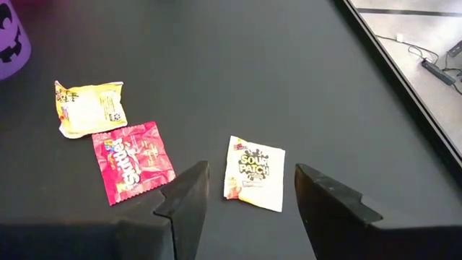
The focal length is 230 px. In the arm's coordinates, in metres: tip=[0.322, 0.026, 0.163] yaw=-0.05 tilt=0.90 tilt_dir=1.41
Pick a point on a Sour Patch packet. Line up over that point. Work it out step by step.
Sour Patch packet: at (254, 175)
Going straight down, the gripper lands at: (221, 226)
Error right in the image ≈ 0.038 m
Error up in the image ≈ 0.058 m
Image right, in the arm's axes = (cos(yaw), sin(yaw)) = (cos(-0.05), sin(-0.05)) = (0.999, -0.050)
Image up, in the arm's axes = (-sin(yaw), cos(yaw)) = (0.050, 0.999)
Move = error right · image right + error up · image up = 0.038 · (0.999, -0.050) + 0.058 · (0.050, 0.999) = (0.041, 0.056) m
New position = tip + move = (0.322, 0.026) + (0.041, 0.056) = (0.363, 0.082) m
Length of the move = √(0.041² + 0.056²) = 0.069 m
Lined up before moving (within 0.02 m)? 0.069 ≥ 0.02, so no
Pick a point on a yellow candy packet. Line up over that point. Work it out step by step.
Yellow candy packet: at (89, 105)
Going straight down, the gripper lands at: (221, 226)
Error right in the image ≈ -0.164 m
Error up in the image ≈ 0.126 m
Image right, in the arm's axes = (cos(yaw), sin(yaw)) = (cos(-0.05), sin(-0.05)) = (0.999, -0.050)
Image up, in the arm's axes = (-sin(yaw), cos(yaw)) = (0.050, 0.999)
Move = error right · image right + error up · image up = -0.164 · (0.999, -0.050) + 0.126 · (0.050, 0.999) = (-0.158, 0.134) m
New position = tip + move = (0.322, 0.026) + (-0.158, 0.134) = (0.164, 0.160) m
Length of the move = √((-0.158)² + 0.134²) = 0.207 m
Lined up before moving (within 0.02 m)? 0.207 ≥ 0.02, so no
